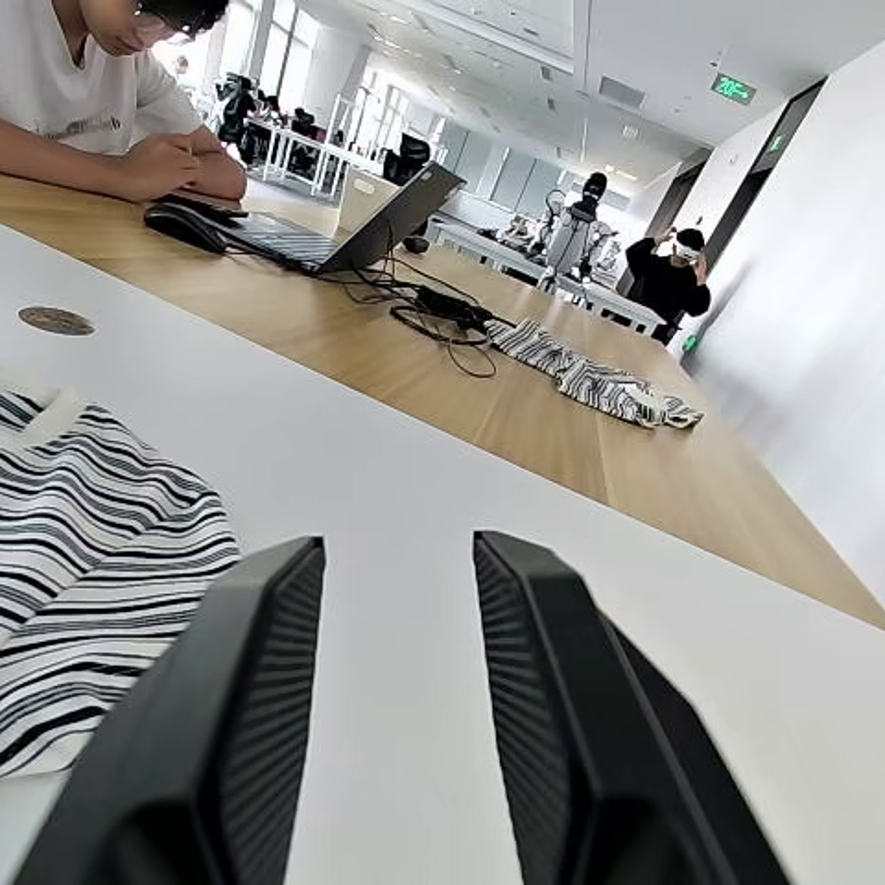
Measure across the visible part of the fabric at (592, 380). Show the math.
Physical span ≈ 31.0 cm
Edges: (487, 324), (683, 429)
Apparent span = sqrt((683 - 487)^2 + (429 - 324)^2) = 222 px
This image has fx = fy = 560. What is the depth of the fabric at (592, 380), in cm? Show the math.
Distance from the camera = focal length * physical span / apparent span = 560 * 31.0 / 222 = 78.2 cm
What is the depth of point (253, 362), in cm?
42.7
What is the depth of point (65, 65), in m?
0.710
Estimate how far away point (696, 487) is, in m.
0.587
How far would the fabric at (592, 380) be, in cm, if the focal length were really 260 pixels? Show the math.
Distance from the camera = focal length * physical span / apparent span = 260 * 31.0 / 222 = 36.3 cm
